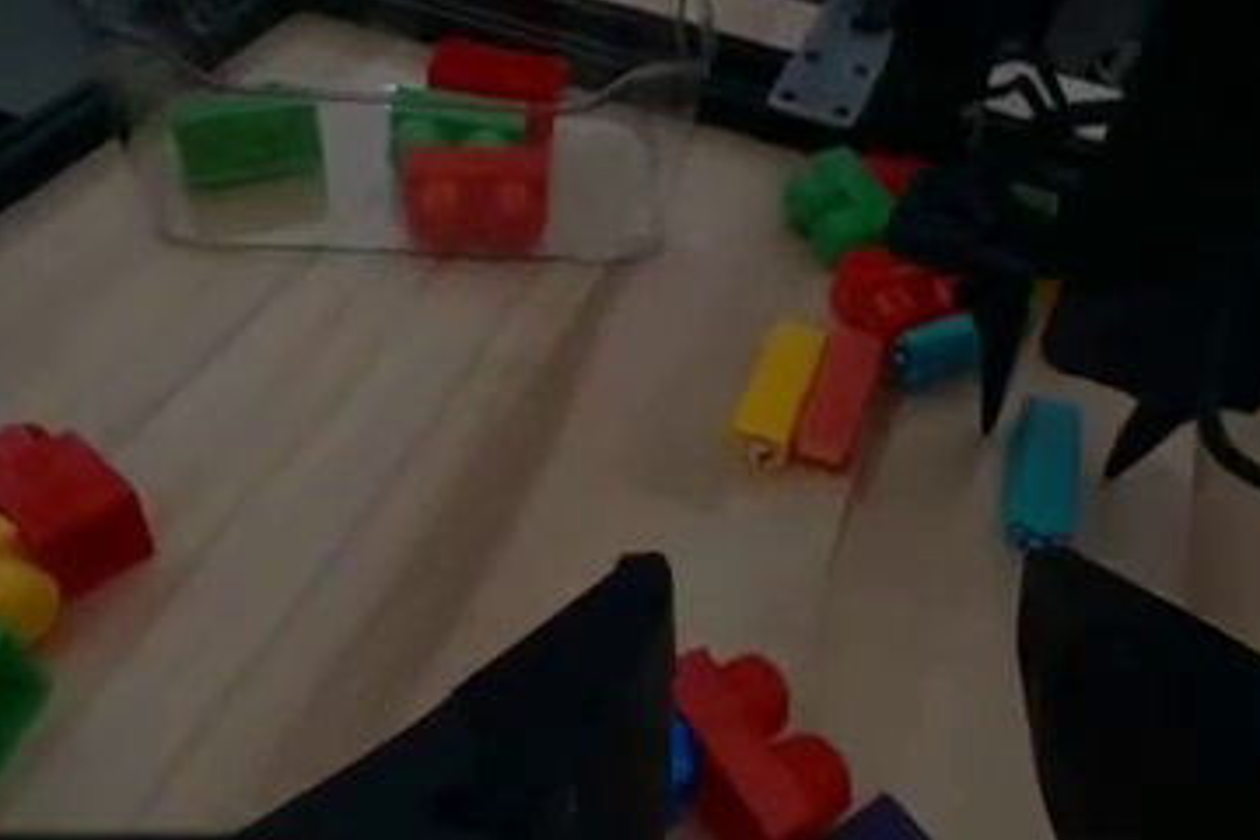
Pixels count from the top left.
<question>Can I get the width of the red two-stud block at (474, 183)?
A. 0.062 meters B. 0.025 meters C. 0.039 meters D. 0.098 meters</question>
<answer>A.</answer>
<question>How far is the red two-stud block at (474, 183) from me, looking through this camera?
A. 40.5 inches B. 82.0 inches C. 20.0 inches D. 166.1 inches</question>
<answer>C.</answer>
